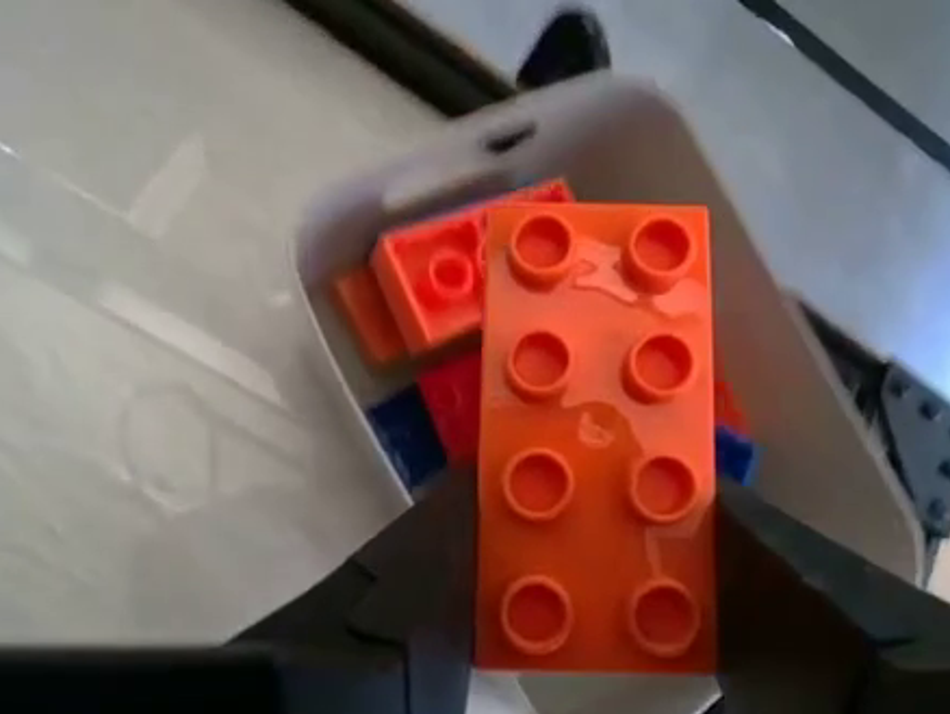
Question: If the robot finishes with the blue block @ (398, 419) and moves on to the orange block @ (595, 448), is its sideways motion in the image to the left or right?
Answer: Right

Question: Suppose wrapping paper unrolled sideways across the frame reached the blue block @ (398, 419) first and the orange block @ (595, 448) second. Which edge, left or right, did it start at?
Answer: Left

